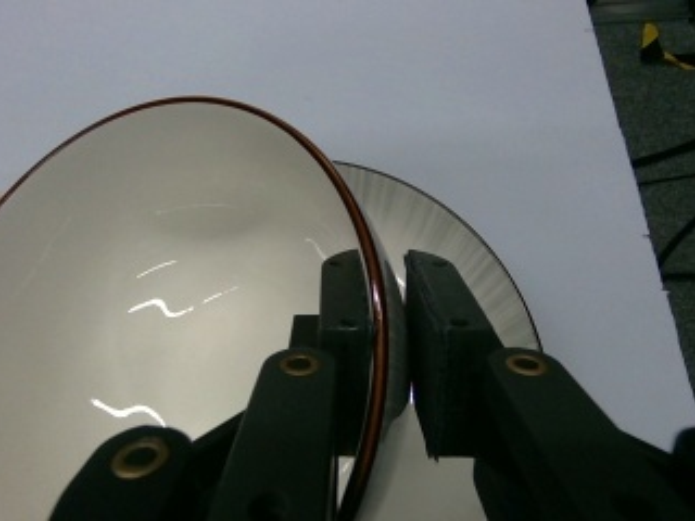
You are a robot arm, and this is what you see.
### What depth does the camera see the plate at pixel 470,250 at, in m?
0.167 metres from the camera.

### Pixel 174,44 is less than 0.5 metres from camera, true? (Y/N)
Y

